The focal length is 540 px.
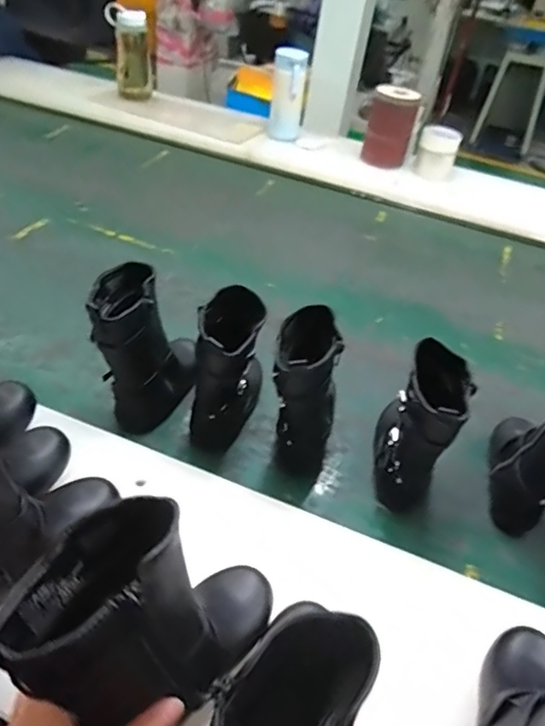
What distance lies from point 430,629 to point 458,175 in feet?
3.358

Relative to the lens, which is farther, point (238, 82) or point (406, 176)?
point (238, 82)

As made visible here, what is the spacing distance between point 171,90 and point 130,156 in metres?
0.562

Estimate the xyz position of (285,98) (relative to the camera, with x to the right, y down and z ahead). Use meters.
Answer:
(0.030, -0.599, 1.228)

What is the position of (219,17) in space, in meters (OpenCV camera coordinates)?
(-0.145, -0.941, 1.478)

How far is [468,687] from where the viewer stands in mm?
412

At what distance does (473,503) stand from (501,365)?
0.872 ft

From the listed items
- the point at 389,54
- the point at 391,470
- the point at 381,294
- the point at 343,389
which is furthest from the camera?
the point at 389,54

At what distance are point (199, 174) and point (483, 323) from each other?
69.2 cm

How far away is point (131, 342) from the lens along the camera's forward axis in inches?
21.06

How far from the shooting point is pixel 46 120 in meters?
1.255

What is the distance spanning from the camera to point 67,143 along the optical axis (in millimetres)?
1234

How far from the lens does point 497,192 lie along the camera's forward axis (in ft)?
3.833

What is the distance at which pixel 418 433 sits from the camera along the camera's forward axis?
0.482 m

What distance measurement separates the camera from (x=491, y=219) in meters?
1.134

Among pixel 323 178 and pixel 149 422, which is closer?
pixel 149 422

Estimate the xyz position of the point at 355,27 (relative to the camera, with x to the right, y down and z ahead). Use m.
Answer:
(0.190, -0.767, 1.241)

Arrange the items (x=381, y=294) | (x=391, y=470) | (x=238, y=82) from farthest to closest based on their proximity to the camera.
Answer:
(x=238, y=82) > (x=381, y=294) > (x=391, y=470)

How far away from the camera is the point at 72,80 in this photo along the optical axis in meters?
1.475

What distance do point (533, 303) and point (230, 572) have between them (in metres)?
0.771

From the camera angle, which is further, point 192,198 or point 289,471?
point 192,198

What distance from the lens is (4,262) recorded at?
867mm

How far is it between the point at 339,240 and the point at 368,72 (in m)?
1.174
